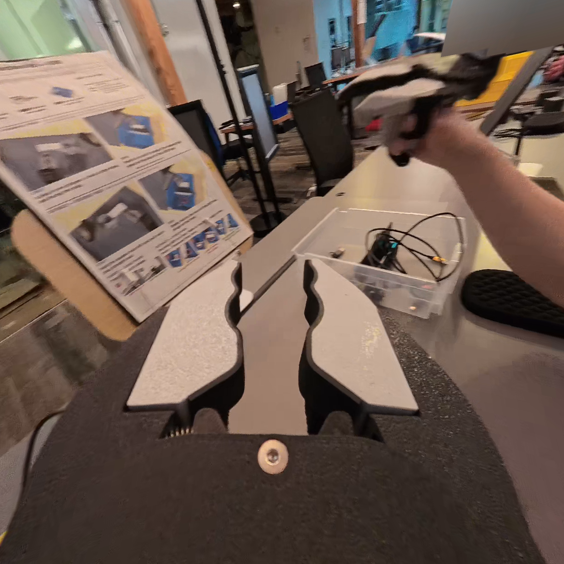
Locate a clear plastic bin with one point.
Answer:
[383, 258]

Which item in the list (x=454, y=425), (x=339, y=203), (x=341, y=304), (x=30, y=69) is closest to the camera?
(x=454, y=425)

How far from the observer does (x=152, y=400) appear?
0.062 metres

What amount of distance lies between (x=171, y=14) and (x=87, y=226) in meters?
5.799

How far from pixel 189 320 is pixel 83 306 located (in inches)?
14.85

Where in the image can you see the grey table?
(465, 386)

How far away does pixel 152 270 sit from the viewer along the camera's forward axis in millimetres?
423

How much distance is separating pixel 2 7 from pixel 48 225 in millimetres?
5366

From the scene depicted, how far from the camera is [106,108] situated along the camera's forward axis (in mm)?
414

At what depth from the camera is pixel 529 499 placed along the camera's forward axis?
0.908 feet

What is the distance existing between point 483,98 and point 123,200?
2073mm

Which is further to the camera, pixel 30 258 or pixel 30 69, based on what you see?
pixel 30 69

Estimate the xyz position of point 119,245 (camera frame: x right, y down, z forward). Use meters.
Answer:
(-0.256, -0.059, 0.392)

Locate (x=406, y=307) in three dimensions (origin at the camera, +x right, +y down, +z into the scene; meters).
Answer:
(0.232, 0.047, 0.481)

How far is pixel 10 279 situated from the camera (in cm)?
298.6

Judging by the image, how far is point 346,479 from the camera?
0.047 meters

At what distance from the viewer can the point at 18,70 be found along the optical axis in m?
0.370

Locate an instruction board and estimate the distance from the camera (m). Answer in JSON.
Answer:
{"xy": [105, 173], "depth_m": 0.387}

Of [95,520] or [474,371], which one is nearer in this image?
[95,520]

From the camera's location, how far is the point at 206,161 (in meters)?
0.498
